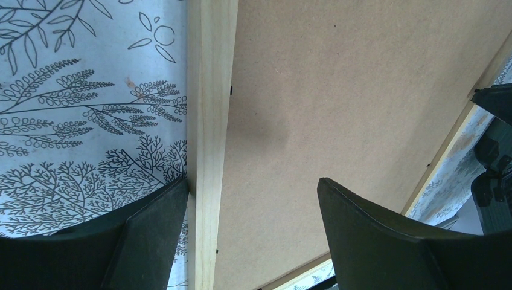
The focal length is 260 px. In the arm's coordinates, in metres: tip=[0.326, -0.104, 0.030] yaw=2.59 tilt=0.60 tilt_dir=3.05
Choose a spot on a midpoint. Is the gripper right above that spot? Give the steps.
Midpoint: at (252, 181)
Where the gripper would land: (241, 166)
Gap right in the picture ≈ 0.008 m
Gap up in the picture ≈ -0.016 m
Picture right, in the arm's axes = (cos(yaw), sin(yaw)) = (cos(2.59), sin(2.59)) = (-0.852, 0.524)
Picture up, in the arm's axes = (-sin(yaw), cos(yaw)) = (-0.524, -0.852)
Move = gap right · picture right + gap up · picture up = 0.008 · (-0.852, 0.524) + (-0.016) · (-0.524, -0.852) = (0.002, 0.018) m
Target = tip + move = (0.326, -0.104) + (0.002, 0.018) = (0.328, -0.086) m
Distance to move = √(0.002² + 0.018²) = 0.018 m
Lined up (within 0.02 m)? 0.018 < 0.02, so yes
